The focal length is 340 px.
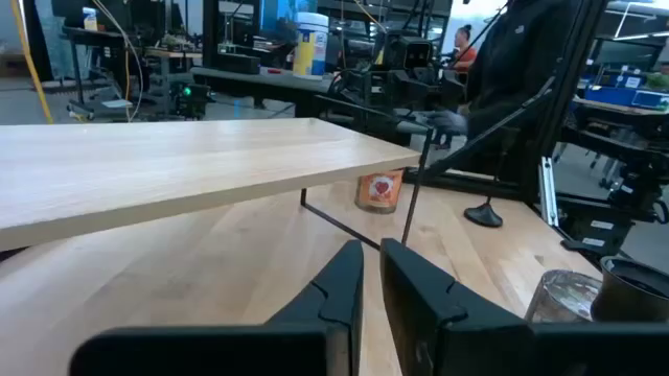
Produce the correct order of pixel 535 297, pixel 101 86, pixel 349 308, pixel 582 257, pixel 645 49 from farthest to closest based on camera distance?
pixel 101 86, pixel 645 49, pixel 582 257, pixel 535 297, pixel 349 308

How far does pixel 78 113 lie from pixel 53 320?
4524 millimetres

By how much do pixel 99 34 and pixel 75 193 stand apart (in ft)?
16.133

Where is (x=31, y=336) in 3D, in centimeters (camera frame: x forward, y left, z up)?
(26.5, 24.1, -11.5)

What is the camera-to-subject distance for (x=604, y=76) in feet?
11.147

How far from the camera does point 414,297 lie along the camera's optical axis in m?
0.072

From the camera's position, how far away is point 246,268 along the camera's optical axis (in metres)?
0.387

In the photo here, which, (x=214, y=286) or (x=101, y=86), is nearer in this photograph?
(x=214, y=286)

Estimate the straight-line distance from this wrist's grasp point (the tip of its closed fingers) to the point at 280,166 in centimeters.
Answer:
18.7

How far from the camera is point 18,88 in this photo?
4.267 meters

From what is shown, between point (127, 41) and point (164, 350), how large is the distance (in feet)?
16.197

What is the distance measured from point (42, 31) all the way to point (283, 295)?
205.18 inches

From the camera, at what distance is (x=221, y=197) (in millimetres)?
222

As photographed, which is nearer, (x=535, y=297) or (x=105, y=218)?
(x=105, y=218)

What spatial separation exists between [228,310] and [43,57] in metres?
5.191

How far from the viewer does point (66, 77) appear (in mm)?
4052

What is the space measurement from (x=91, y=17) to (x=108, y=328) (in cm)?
494.4

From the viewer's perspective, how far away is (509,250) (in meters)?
0.520

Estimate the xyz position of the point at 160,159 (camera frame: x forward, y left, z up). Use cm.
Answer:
(25.6, 13.4, 2.5)

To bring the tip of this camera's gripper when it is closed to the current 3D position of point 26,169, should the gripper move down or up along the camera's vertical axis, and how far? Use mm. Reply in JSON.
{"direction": "up", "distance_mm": 33}

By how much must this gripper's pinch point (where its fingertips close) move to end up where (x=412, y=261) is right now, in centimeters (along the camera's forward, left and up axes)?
(-2.4, -0.9, 0.1)

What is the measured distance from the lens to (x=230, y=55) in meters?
1.111

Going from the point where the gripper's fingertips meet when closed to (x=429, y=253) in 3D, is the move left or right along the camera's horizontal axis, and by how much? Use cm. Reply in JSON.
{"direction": "right", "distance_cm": 12.0}

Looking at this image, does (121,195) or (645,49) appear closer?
(121,195)

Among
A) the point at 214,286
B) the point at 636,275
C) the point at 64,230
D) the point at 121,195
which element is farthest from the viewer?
the point at 214,286

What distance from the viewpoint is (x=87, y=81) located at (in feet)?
13.433

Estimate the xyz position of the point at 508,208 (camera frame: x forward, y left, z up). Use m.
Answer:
(0.703, -0.358, -0.035)
